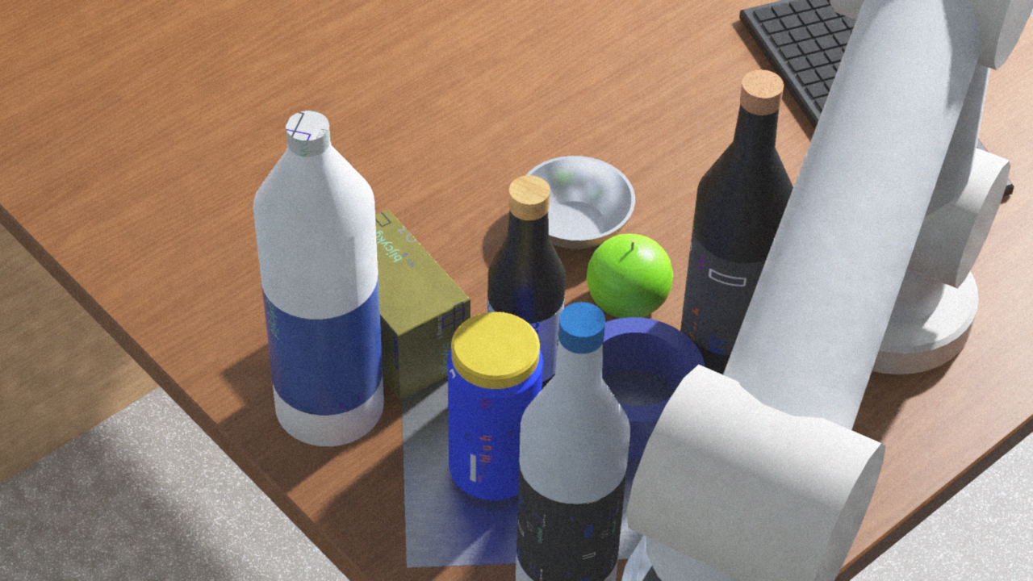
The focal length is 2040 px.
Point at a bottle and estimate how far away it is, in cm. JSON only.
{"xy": [319, 289], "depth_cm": 149.3}
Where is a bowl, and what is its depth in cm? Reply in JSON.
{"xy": [585, 200], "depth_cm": 181.3}
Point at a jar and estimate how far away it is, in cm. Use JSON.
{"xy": [490, 401], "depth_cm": 150.1}
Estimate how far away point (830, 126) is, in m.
1.29
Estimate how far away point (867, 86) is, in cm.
129.5
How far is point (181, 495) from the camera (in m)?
2.75
